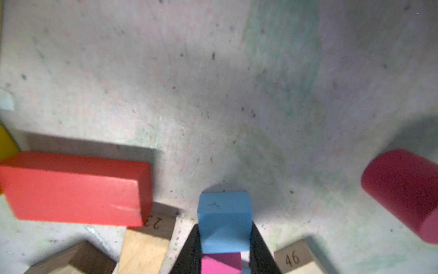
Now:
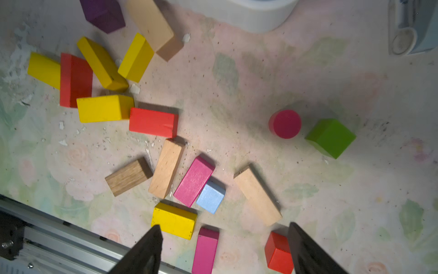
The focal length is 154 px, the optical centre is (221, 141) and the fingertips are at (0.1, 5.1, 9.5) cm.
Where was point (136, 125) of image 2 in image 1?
[31, 207]
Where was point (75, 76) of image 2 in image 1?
out of view
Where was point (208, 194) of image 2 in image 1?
out of view
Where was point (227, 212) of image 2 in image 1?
out of view
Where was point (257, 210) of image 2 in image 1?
out of view
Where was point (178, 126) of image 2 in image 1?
[155, 185]
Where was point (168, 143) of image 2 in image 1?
[134, 237]
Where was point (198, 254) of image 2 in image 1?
out of view
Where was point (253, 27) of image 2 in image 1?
out of view
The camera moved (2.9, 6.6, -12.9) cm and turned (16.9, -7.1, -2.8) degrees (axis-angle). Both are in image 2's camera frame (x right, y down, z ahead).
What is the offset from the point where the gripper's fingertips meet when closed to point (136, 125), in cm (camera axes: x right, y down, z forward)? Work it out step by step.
In image 1: (31, 207)
Lens distortion: small
With the camera's turn undone = (31, 207) rotated by (-16.9, 7.1, 2.8) degrees = (43, 245)
Disparity in y = 245 - 125 = 120 px
Pixels from centre = 245 - 141 = 104 px
Depth = (focal length * move down - pixels from centre * move ahead) / disparity = (154 * 6.6 - 104 * (-12.9)) / 120 = (1016.4 - (-1341.6)) / 120 = 2358 / 120 = 19.6 cm
Right of the camera = (x - centre x) * depth / focal length = (136 - 221) * 19.6 / 154 = -10.8 cm
Down from the camera = (y - centre y) * depth / focal length = (125 - 141) * 19.6 / 154 = -2.0 cm
Offset = (right, down, depth) - fingertips = (-10.8, -2.0, 19.6) - (0.1, 5.1, 9.5) = (-10.9, -7.1, 10.1) cm
Would closing now pinch that exact spot? no
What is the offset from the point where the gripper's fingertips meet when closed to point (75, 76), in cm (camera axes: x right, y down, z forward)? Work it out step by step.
In image 1: out of view, so can't triangulate
Estimated depth: about 19.3 cm
Right of the camera: about -18.3 cm
Down from the camera: about -7.7 cm
Offset = (right, down, depth) - fingertips = (-18.3, -7.7, 19.3) - (0.1, 5.1, 9.5) = (-18.4, -12.8, 9.8) cm
Would closing now pinch that exact spot? no
